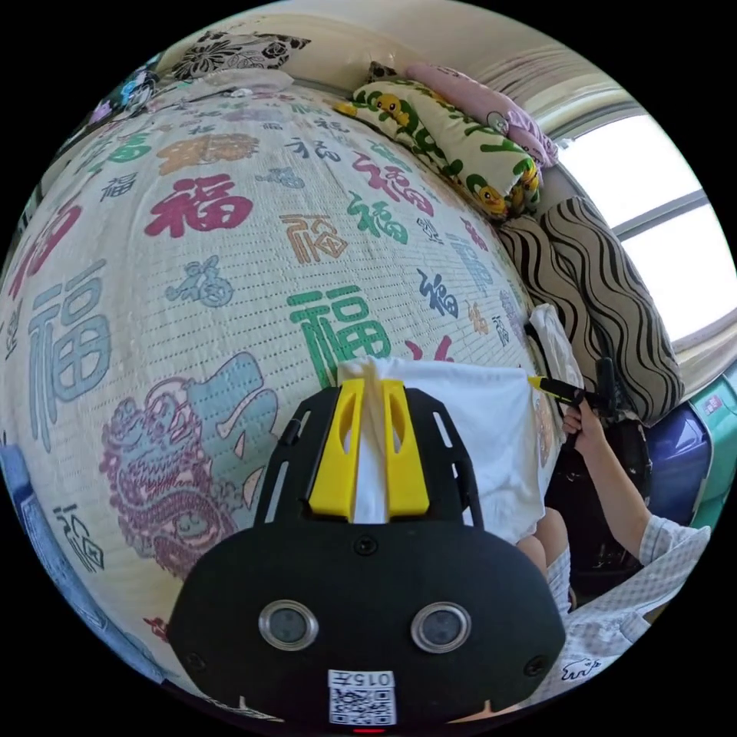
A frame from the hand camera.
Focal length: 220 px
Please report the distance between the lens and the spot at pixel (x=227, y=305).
14.9cm

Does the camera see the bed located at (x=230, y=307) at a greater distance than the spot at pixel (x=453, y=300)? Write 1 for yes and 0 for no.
0

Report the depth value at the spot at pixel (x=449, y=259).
34.9cm

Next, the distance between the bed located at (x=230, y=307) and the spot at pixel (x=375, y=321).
13.9cm

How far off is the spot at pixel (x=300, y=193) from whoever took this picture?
21.3cm

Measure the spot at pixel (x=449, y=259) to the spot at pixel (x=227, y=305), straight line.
36.4cm

